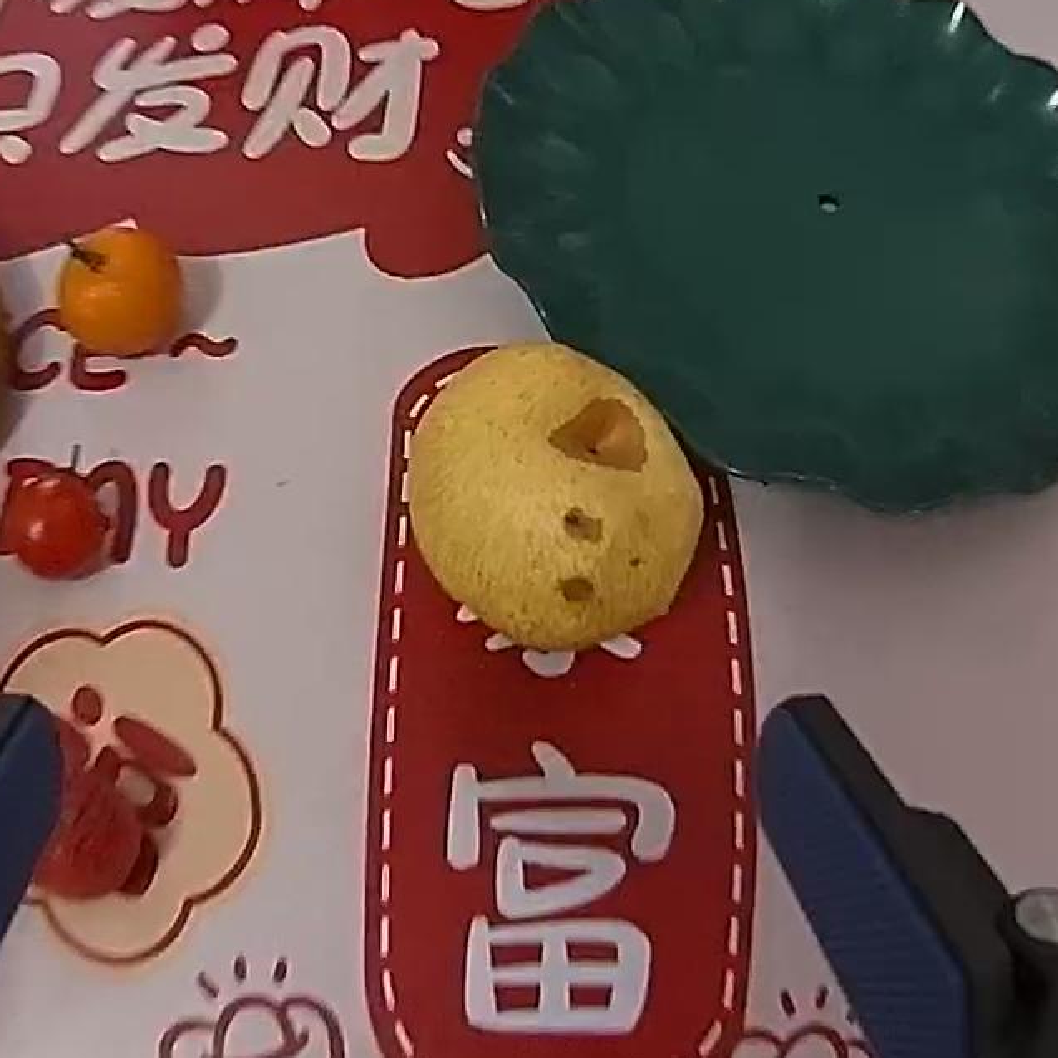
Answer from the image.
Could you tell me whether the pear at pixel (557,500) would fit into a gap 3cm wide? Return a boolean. false
